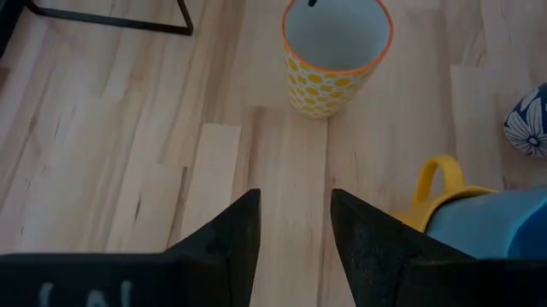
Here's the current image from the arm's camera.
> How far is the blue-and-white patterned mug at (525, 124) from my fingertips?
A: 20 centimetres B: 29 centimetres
B: 29 centimetres
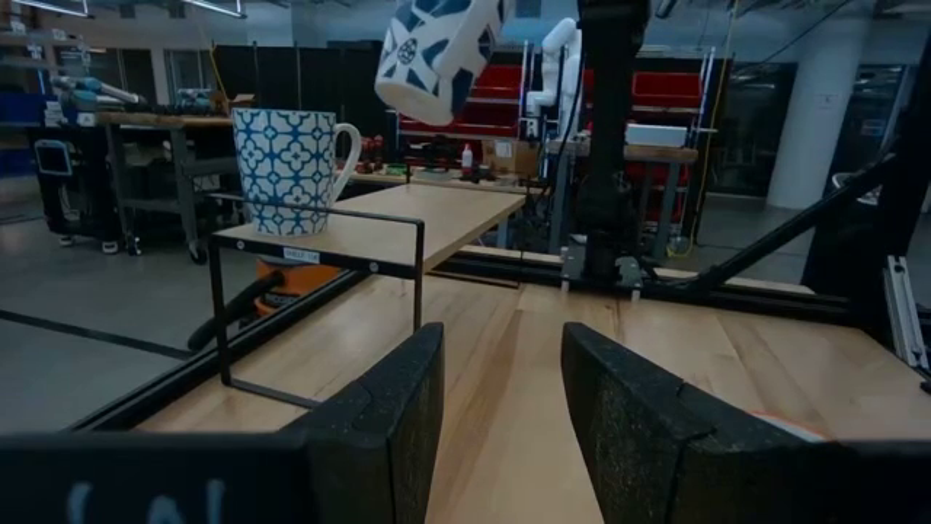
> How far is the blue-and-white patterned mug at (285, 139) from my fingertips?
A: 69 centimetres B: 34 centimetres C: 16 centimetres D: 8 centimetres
B: 34 centimetres
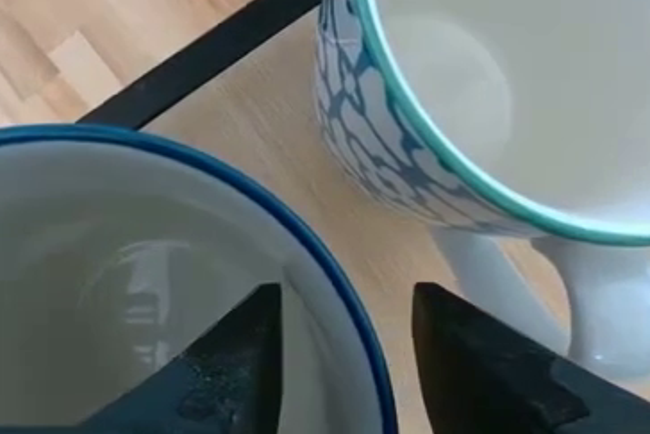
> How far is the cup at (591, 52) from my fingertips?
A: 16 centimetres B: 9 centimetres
B: 9 centimetres
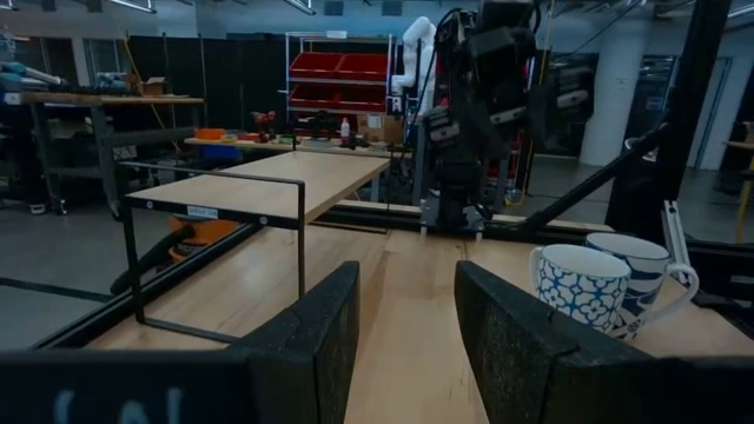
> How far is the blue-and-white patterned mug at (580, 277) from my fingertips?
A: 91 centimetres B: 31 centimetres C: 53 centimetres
B: 31 centimetres
